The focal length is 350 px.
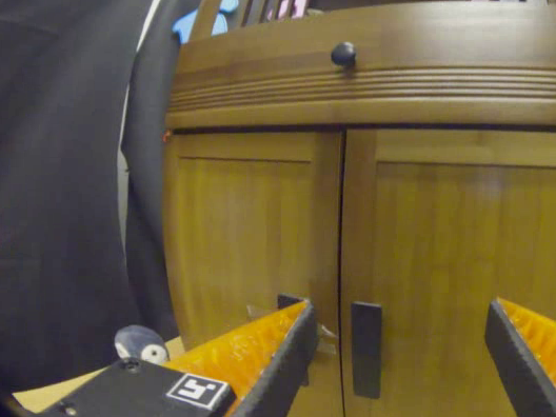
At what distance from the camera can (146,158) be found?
0.977 metres

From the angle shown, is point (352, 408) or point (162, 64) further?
point (162, 64)

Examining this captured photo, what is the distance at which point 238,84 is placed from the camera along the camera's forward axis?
0.369 metres

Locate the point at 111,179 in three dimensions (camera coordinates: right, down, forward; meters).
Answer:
(-0.496, -0.075, 0.894)

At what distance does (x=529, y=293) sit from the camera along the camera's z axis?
0.240 m

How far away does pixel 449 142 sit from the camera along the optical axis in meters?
0.266

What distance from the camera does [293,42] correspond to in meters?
0.333

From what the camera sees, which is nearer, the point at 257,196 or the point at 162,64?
the point at 257,196

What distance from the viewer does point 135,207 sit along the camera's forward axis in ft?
3.273

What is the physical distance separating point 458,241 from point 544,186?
0.099 m

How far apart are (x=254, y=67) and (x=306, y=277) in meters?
0.270

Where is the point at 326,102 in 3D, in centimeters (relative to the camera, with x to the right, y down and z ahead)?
(4.4, -11.6, 31.2)

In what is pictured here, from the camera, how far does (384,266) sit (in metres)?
0.314

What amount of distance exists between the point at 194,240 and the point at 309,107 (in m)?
0.245

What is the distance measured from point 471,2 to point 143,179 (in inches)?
37.89

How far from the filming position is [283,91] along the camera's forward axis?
0.338 m

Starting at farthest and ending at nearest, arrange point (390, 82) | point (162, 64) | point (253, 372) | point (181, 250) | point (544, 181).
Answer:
point (162, 64) > point (181, 250) > point (390, 82) > point (544, 181) > point (253, 372)

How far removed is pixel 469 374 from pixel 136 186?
98.3cm

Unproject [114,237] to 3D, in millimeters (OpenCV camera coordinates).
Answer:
(-496, 105, 914)

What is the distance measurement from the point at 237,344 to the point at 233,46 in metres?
0.378

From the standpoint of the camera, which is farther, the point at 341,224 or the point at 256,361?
the point at 341,224

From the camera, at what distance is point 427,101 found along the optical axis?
0.858ft

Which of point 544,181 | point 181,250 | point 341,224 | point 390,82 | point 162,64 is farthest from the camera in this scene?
point 162,64
